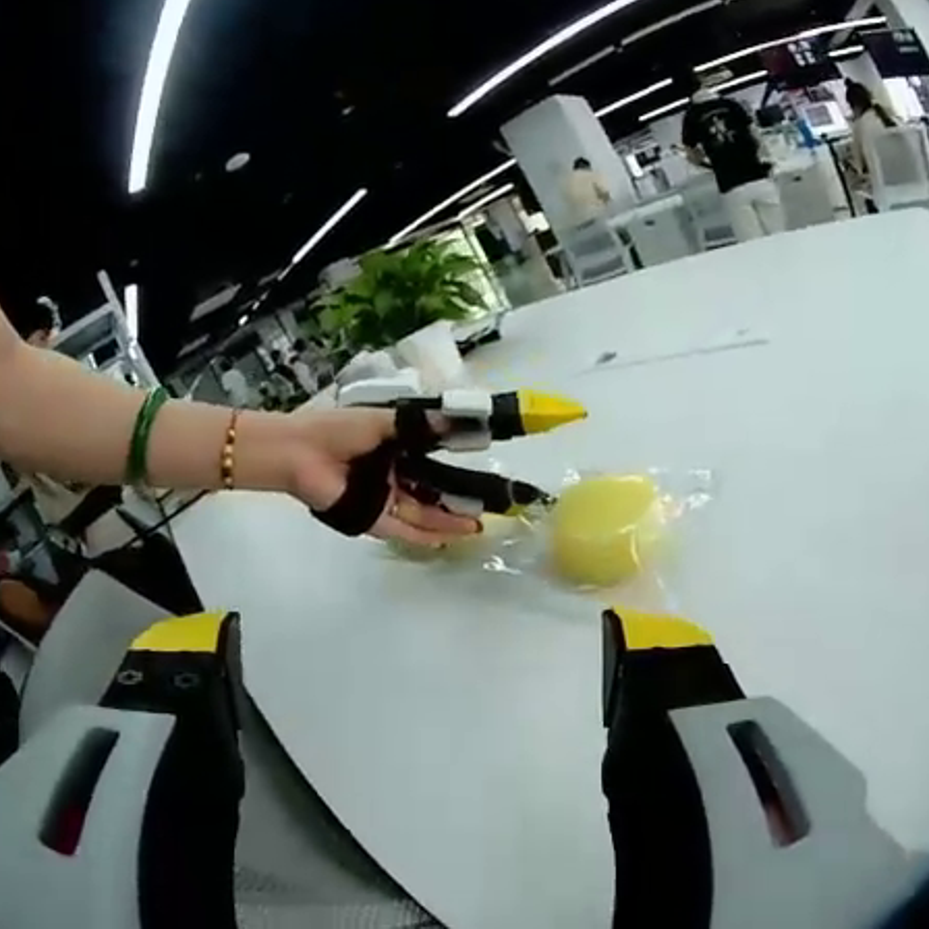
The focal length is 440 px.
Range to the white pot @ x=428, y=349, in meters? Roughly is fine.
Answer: 0.93 m
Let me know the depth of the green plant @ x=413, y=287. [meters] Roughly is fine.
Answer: 0.89 m
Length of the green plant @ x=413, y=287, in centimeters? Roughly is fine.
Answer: 38 cm
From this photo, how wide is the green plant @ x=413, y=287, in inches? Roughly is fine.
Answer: 7 in
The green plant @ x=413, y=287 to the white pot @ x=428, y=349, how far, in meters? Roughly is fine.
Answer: 0.14 m
